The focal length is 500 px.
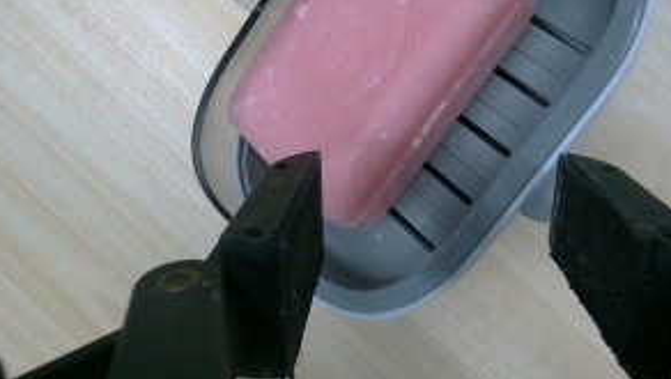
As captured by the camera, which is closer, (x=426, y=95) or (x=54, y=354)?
(x=426, y=95)

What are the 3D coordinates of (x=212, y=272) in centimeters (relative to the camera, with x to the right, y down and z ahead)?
(-1.7, 1.1, 7.3)

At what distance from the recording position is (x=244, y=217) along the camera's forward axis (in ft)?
0.258

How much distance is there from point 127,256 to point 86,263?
1.8cm

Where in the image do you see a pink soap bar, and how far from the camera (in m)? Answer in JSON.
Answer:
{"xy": [387, 58], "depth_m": 0.136}

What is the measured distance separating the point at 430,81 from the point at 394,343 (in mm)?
110

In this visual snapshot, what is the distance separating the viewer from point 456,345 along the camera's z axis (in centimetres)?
19.2

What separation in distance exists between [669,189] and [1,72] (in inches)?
9.97

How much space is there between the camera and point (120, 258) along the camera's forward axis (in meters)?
0.211

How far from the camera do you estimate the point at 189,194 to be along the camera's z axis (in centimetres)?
20.0

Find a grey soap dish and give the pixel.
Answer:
[598, 33]

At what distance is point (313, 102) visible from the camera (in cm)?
14.1

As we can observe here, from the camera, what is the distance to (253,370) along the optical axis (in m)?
0.078

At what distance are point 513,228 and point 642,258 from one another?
113 millimetres

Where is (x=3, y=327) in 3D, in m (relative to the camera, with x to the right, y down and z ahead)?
(-0.137, 0.057, 0.229)

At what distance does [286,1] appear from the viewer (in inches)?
6.98

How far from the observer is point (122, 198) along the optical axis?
206mm

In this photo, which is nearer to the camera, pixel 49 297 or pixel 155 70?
pixel 155 70

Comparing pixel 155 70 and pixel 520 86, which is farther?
pixel 155 70
